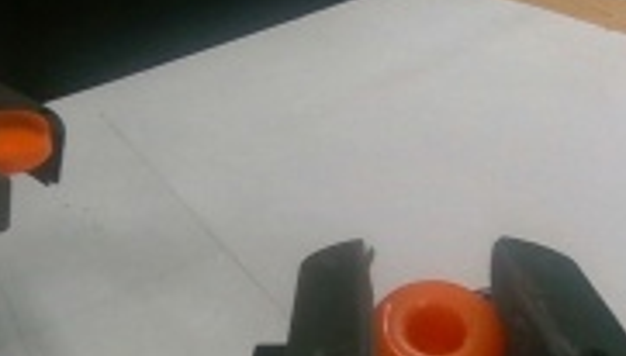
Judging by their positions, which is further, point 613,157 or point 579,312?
point 613,157

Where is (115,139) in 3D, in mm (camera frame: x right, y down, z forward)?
(-116, -21, 462)

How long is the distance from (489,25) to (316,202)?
228mm

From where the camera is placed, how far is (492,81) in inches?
17.59

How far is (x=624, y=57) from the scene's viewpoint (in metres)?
0.449

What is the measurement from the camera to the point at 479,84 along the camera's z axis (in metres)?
0.447

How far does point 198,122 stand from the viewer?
46.3cm

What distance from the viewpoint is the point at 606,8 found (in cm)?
56.4

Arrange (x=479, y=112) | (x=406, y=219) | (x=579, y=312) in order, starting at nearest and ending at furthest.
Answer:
(x=579, y=312)
(x=406, y=219)
(x=479, y=112)

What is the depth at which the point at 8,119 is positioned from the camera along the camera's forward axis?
246 mm

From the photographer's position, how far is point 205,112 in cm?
47.4

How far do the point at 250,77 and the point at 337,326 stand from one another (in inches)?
17.17

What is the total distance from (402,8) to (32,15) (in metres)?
0.273

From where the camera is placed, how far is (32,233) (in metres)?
0.383

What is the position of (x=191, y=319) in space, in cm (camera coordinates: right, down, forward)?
(-4.8, 5.8, 30.3)

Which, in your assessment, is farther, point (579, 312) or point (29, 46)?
point (29, 46)

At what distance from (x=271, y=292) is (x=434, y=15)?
0.311 m
